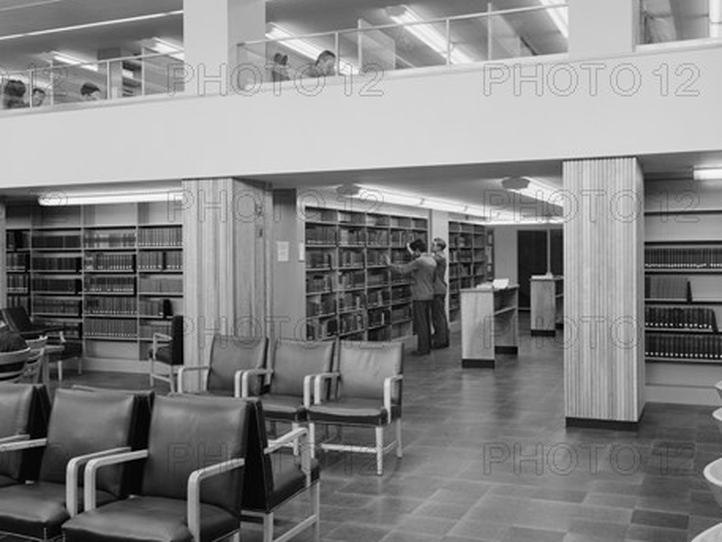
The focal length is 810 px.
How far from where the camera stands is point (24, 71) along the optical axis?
9.70m

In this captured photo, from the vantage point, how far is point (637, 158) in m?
7.02

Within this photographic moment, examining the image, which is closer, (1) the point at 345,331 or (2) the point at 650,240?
(2) the point at 650,240

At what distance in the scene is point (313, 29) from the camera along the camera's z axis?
10.9m

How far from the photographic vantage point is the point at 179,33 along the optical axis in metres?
10.9

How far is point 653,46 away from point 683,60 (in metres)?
0.27

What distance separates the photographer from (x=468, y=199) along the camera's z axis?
15212mm

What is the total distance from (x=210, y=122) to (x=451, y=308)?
8883 mm

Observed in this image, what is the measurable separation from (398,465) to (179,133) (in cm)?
438

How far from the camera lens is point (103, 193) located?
9832 mm

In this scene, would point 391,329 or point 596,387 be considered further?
point 391,329

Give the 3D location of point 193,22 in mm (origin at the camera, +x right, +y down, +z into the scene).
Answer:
(-1774, -2628, 8471)

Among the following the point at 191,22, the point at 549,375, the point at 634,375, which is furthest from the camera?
the point at 549,375

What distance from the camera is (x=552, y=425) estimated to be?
7.39 meters

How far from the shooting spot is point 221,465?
3512mm

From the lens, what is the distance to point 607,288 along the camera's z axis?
708 cm

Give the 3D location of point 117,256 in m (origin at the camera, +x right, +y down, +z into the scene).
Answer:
(-3.28, -0.19, 10.76)

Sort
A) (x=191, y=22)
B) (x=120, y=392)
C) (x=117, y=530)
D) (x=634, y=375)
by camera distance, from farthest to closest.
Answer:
1. (x=191, y=22)
2. (x=634, y=375)
3. (x=120, y=392)
4. (x=117, y=530)

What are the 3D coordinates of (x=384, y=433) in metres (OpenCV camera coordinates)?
(0.20, 1.39, 6.90)

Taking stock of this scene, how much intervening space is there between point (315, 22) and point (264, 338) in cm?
561

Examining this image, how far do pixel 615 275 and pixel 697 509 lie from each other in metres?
2.51

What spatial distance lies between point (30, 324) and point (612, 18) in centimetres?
762
